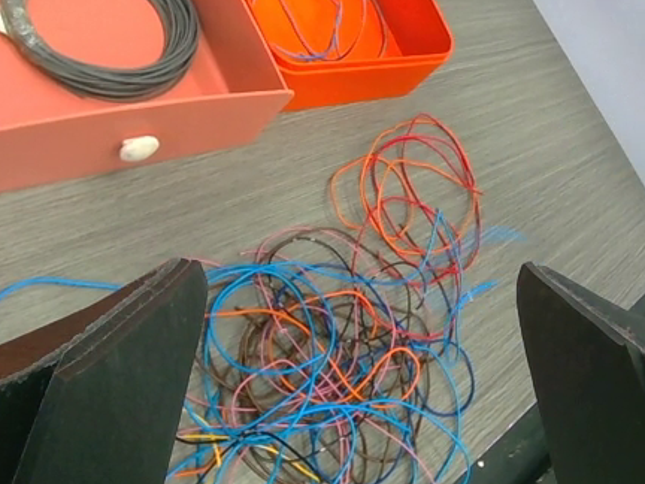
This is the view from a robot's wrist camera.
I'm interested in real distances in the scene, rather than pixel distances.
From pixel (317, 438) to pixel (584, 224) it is 369 mm.
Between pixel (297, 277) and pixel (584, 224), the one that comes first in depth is pixel (297, 277).
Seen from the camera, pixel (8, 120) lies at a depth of 328 mm.
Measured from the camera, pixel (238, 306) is 357 mm away.
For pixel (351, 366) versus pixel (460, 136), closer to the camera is pixel (351, 366).
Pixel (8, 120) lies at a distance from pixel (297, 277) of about 185 mm.
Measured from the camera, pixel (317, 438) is 347 mm away.
